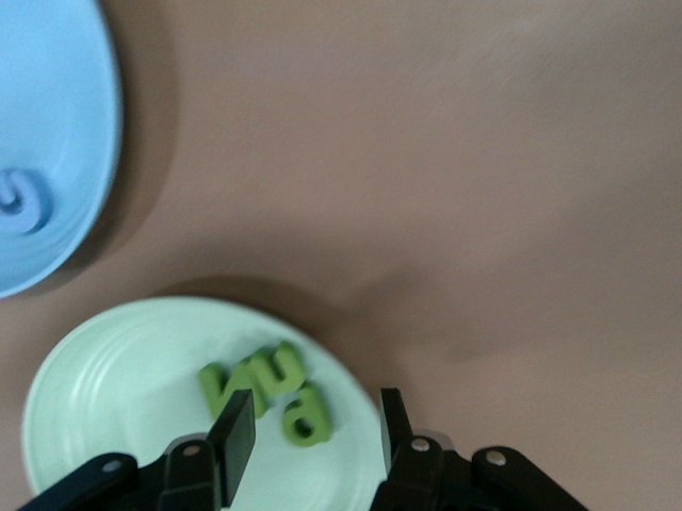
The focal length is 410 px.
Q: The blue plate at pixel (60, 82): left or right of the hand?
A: From the hand's current position, the blue plate at pixel (60, 82) is to the left.
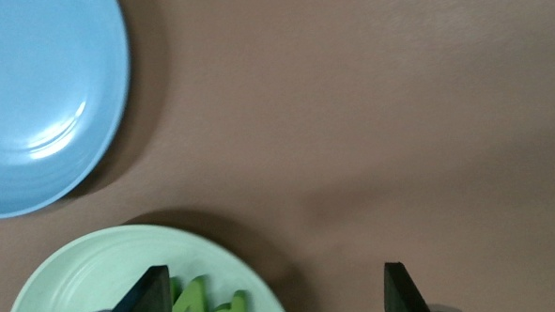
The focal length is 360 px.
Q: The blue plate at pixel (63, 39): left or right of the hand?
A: From the hand's current position, the blue plate at pixel (63, 39) is to the left.
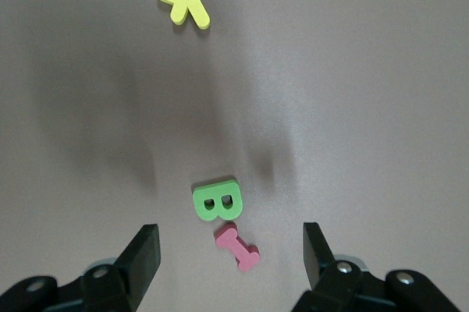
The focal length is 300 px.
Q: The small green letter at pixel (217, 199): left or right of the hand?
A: From the hand's current position, the small green letter at pixel (217, 199) is to the left.
